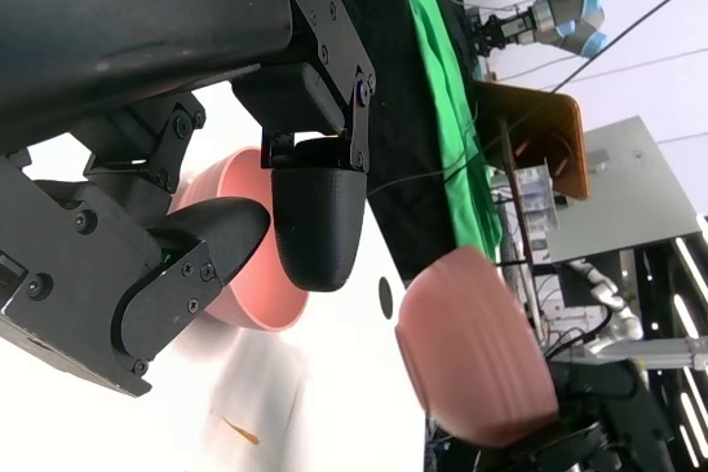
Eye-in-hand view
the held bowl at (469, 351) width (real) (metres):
0.073
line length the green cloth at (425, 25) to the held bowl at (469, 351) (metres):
0.825
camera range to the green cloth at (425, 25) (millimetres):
980
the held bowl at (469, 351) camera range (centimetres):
26.8
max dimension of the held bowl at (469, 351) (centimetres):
10.3
